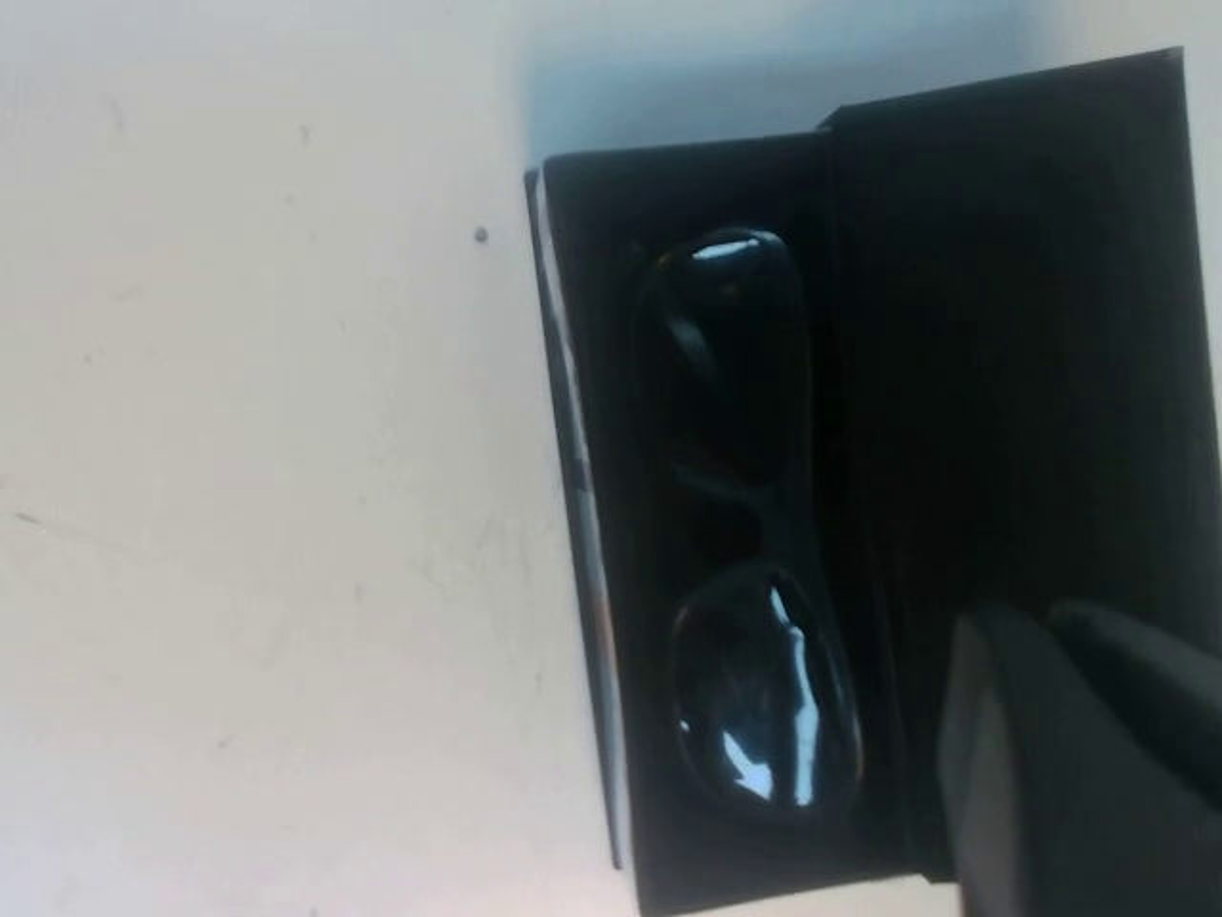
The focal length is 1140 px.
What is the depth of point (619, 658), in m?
0.248
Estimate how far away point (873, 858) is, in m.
0.255
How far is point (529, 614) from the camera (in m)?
0.276
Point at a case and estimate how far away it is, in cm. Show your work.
Position in the image: (1011, 325)
Opposite edges: (851, 106), (950, 877)
Size in the image = √((950 − 851)² + (877 − 106)²) = 777 px
Actual size ≈ 16.9 cm
Distance = focal length × actual size ÷ size in the image = 1140 × 16.9 ÷ 777 = 24.8 cm
